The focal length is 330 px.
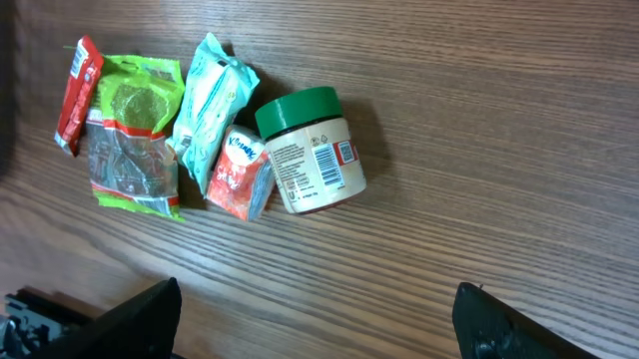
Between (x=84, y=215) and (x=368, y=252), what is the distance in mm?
348

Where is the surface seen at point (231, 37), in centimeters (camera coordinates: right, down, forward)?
(-8.0, -13.3, 30.2)

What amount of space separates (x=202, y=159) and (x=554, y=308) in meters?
0.309

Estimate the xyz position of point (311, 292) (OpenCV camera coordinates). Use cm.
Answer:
(-0.5, 11.0, 31.2)

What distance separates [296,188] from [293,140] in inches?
1.35

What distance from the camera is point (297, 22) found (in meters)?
0.281

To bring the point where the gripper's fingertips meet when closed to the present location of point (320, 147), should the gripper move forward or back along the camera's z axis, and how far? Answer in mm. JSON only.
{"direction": "forward", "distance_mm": 128}

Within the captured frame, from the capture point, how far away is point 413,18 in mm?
253

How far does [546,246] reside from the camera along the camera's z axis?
0.245 meters

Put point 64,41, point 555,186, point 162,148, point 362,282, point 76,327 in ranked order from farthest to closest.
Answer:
point 76,327 > point 64,41 > point 162,148 > point 362,282 > point 555,186

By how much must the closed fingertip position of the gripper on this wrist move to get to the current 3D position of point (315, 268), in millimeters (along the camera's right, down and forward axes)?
(-1, 51, 213)

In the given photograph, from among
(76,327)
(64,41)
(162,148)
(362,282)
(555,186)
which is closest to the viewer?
(555,186)

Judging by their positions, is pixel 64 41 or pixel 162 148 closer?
pixel 162 148

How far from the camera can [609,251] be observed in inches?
9.16

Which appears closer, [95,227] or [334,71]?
[334,71]

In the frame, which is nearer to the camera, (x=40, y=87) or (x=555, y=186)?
(x=555, y=186)

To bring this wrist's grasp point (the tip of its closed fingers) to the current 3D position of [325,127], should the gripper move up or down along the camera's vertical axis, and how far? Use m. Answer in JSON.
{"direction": "up", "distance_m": 0.071}

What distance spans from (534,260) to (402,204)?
108 mm

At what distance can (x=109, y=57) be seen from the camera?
30.0 cm

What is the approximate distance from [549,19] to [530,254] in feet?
0.568

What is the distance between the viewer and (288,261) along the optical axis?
0.315 metres

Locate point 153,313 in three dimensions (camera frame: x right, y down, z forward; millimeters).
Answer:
(-41, 34, 80)

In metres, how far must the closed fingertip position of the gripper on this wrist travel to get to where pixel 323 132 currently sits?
0.146

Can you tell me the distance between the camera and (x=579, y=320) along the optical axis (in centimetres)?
24.5

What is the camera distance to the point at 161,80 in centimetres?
30.1

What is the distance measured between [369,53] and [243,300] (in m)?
0.270

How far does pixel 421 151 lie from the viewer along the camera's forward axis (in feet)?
0.863
